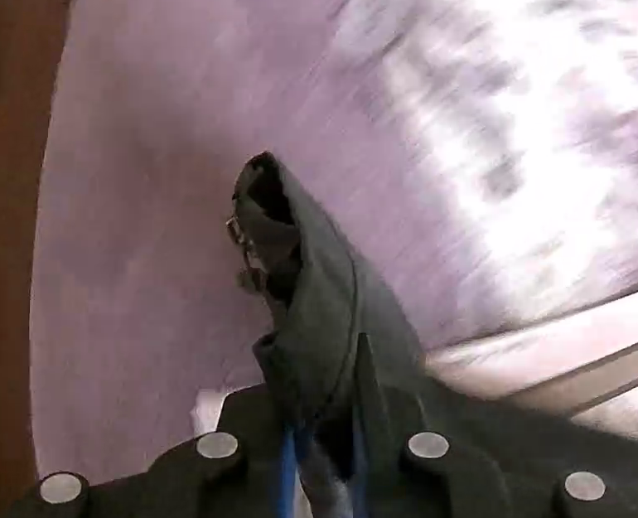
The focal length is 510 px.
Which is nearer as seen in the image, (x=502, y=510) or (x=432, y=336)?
(x=502, y=510)

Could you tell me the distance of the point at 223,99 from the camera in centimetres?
30.0

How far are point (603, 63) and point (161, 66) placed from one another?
0.362 metres

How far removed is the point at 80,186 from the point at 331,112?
161mm

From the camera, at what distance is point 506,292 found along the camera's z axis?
0.873 feet

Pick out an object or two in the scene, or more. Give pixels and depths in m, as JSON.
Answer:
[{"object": "bed", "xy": [480, 65], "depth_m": 0.341}]

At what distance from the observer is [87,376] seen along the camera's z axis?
0.768ft

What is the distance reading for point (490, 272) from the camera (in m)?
0.270

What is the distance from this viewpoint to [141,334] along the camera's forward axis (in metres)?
0.245

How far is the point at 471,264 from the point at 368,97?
128 mm

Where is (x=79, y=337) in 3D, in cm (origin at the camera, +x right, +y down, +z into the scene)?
(-12.5, 4.3, 24.1)

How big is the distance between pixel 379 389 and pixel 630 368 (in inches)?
9.08

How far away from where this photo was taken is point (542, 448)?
0.697 feet

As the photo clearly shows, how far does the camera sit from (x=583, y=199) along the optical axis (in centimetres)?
29.9

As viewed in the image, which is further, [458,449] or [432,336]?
[432,336]

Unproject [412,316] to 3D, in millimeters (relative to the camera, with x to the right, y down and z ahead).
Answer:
(48, 30, 256)

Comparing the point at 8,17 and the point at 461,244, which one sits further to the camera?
the point at 8,17

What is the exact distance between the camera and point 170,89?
301 millimetres
